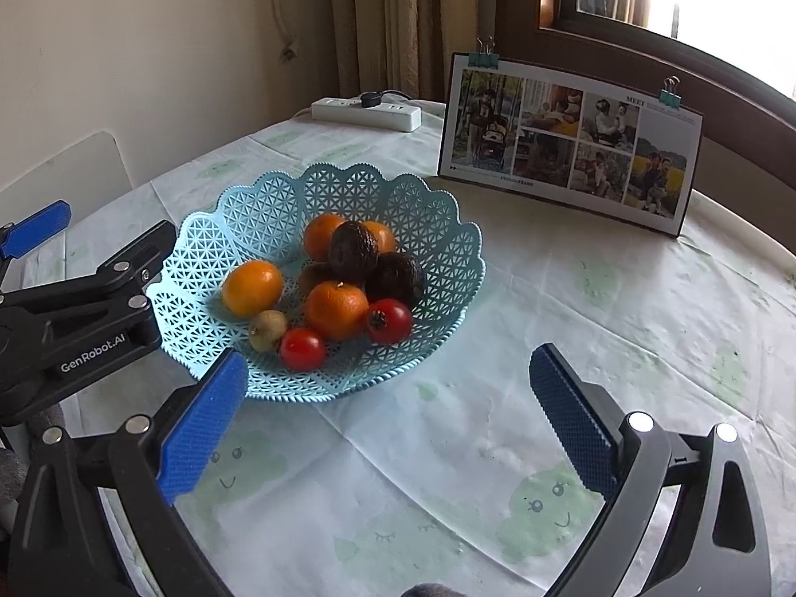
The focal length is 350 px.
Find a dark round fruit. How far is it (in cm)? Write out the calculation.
Pixel: (396, 277)
Opposite edges: (370, 275), (424, 283)
Size in pixels = sqrt((424 - 370)^2 + (283 - 275)^2) = 55 px
True size ≈ 3.5 cm
Distance = focal length * true size / size in pixels = 350 * 3.5 / 55 = 22.3 cm
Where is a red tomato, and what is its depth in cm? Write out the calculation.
Pixel: (390, 321)
Opposite edges: (365, 321), (412, 321)
Size in pixels = 412 - 365 = 47 px
True size ≈ 2.6 cm
Distance = focal length * true size / size in pixels = 350 * 2.6 / 47 = 19.4 cm
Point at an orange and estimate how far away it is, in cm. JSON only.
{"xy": [253, 287], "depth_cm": 21.7}
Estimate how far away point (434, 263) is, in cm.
24.4
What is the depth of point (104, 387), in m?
0.18
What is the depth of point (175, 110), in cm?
63.6
